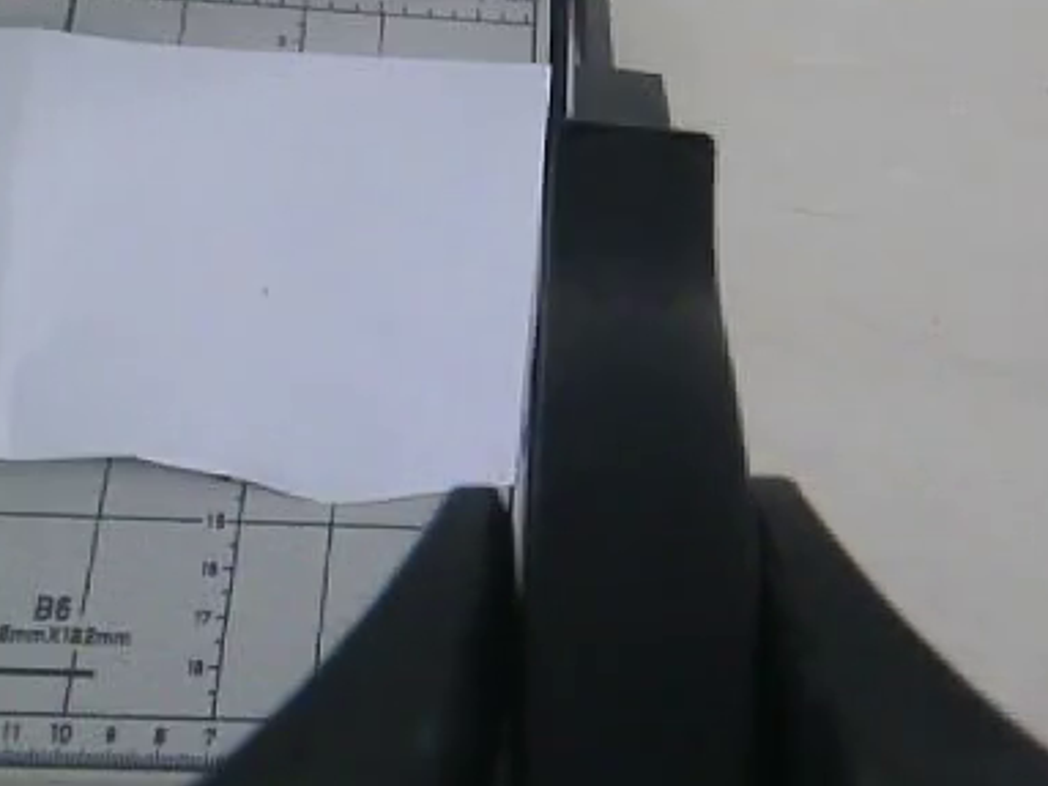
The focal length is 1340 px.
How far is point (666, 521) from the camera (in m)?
0.091
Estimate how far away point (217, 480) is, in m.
0.300
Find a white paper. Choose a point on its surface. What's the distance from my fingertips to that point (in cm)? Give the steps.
Where the fingertips would meet: at (608, 571), depth ≈ 12.0 cm
White paper: at (31, 245), depth ≈ 31.2 cm
Ahead = object depth − fingertip depth = 31.2 − 12.0 = 19.2 cm
Right of the fingertips ≈ -13.4 cm
Down from the fingertips ≈ -2.5 cm
Total distance = √(ahead² + right² + down²) = √(19.2² + (-13.4)² + (-2.5)²) = 23.5 cm
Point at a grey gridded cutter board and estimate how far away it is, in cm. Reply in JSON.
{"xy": [6, 614], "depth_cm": 28.6}
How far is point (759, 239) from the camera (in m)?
0.374
